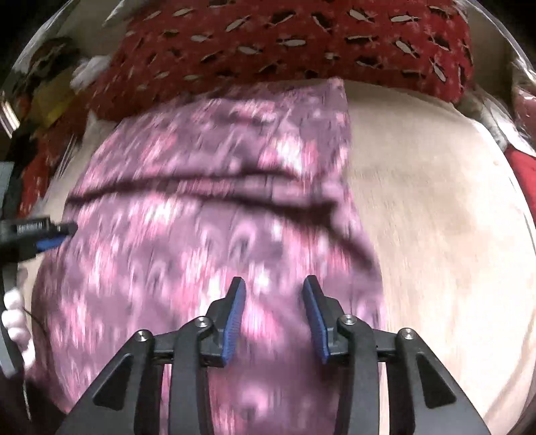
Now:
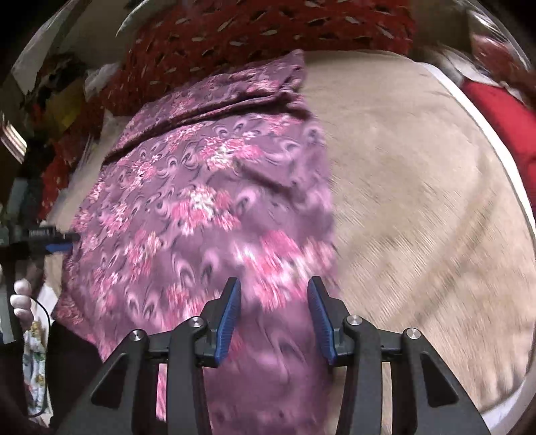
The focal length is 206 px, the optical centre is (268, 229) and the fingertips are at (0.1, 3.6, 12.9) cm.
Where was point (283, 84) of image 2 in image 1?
[326, 166]
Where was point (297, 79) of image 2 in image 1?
[343, 150]
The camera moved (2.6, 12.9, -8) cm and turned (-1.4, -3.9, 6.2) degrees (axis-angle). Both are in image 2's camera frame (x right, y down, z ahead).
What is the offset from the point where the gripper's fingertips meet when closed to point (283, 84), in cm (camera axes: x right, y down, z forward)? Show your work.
Same point in image 1: (326, 166)
Lens distortion: too large to triangulate
Depth ≈ 22.0 cm
Right of the camera ≈ 2.0 cm
Down from the camera ≈ -18.9 cm
Offset = (right, down, depth) - fingertips = (2.0, -18.9, 22.0) - (0.1, 3.6, 12.9) = (1.9, -22.5, 9.1) cm
Is that point where the fingertips would close? no
